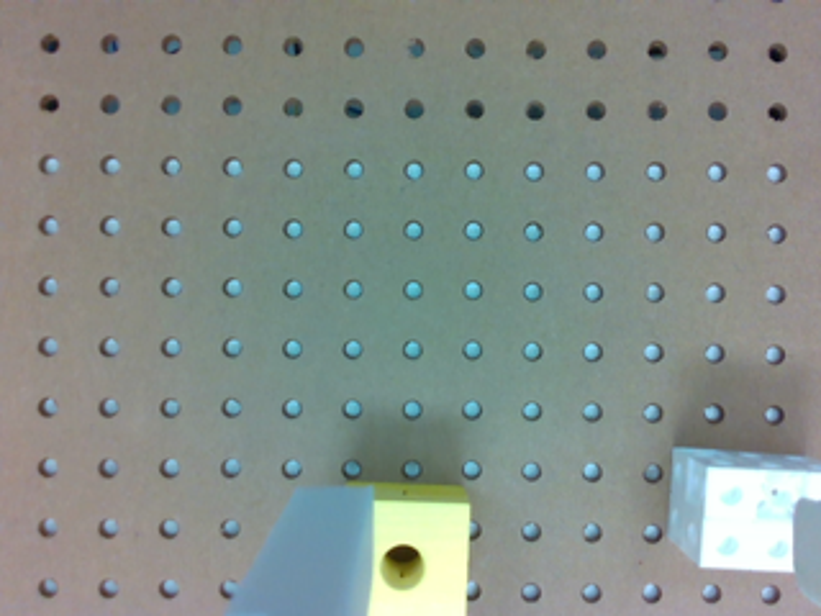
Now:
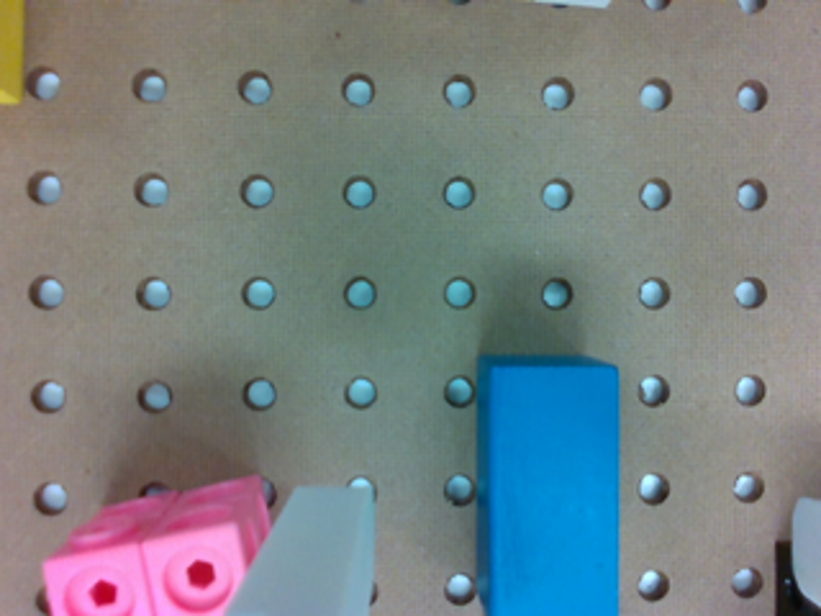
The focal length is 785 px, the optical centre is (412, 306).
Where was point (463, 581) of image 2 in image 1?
out of view
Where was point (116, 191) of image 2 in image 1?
out of view
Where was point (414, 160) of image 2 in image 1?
out of view
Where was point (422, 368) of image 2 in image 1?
out of view
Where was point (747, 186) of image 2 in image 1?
out of view
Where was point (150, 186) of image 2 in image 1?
out of view
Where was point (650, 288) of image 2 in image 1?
out of view
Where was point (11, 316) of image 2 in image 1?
out of view
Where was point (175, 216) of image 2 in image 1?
out of view
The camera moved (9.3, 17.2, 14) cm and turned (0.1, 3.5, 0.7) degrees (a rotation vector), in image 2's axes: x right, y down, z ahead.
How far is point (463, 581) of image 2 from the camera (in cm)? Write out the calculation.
Same point in image 1: out of view, so can't triangulate
Estimated depth: about 19.8 cm
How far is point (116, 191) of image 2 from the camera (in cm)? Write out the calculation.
Same point in image 1: out of view, so can't triangulate
Estimated depth: about 19.1 cm
